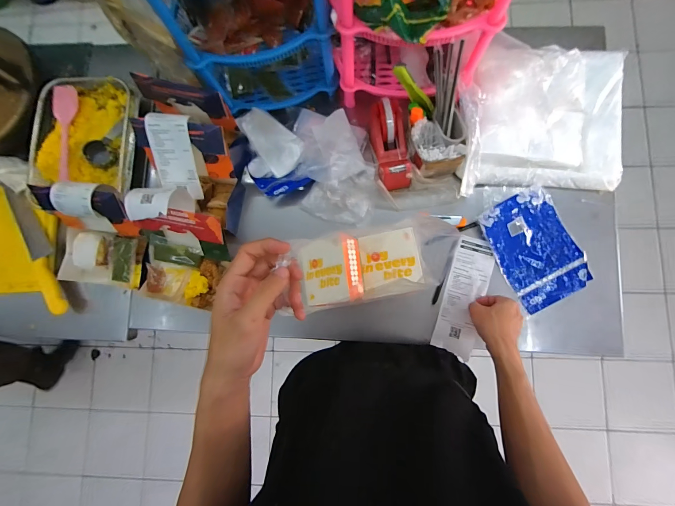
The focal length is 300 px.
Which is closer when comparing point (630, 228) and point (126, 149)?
point (126, 149)

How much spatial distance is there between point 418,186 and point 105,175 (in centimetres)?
70.3

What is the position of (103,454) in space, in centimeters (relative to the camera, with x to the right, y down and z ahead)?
(-123.0, 106.5, 159.8)

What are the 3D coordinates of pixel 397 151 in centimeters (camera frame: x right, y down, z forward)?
(11.8, -20.0, 59.6)

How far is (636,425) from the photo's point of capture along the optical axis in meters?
1.306

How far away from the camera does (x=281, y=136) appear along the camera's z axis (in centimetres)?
64.5

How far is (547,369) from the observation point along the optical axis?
146.5 centimetres

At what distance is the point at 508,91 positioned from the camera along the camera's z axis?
0.581 meters

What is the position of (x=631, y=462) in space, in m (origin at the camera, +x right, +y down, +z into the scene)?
(1.255, 0.894, 1.290)

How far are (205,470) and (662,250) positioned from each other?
2.030m

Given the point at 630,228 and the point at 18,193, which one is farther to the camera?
the point at 630,228

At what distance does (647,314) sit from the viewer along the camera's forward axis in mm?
1510

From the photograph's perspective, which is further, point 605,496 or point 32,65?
point 605,496

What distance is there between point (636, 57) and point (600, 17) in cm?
29.5

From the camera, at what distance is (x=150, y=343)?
5.356ft

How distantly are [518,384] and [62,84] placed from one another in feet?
3.425

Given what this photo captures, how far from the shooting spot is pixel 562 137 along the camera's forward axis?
58.9cm

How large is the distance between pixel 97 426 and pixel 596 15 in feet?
11.249

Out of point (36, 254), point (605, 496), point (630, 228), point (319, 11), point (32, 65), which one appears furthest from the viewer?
point (630, 228)

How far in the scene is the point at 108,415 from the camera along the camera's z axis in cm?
161.7

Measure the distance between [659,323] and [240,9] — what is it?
82.27 inches

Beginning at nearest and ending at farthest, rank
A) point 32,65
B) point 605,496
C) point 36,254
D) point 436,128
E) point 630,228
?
point 436,128
point 32,65
point 36,254
point 605,496
point 630,228

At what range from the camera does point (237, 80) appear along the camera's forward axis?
688mm
